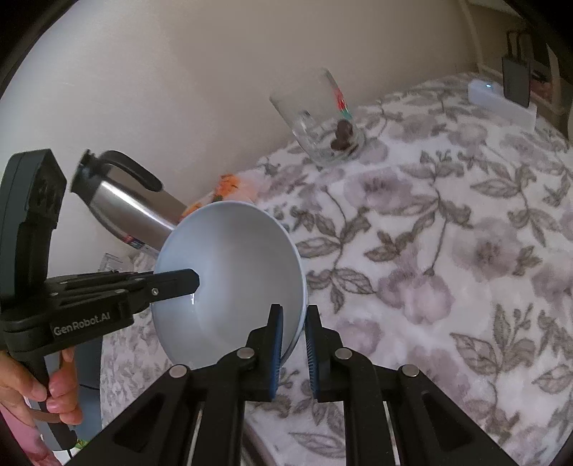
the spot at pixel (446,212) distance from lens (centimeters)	16.4
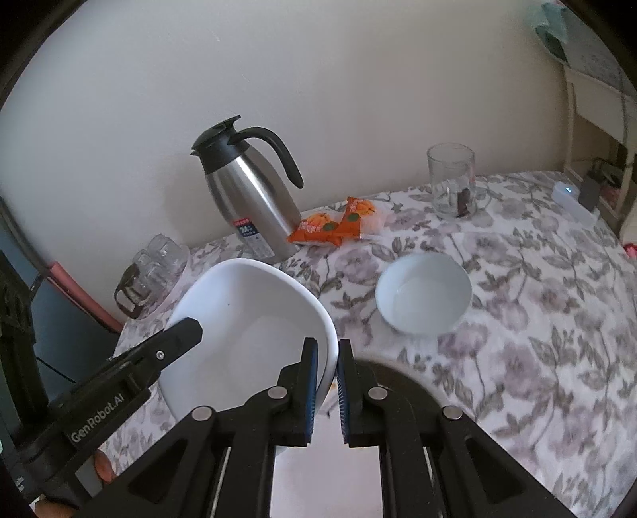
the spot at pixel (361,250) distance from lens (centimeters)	40.5
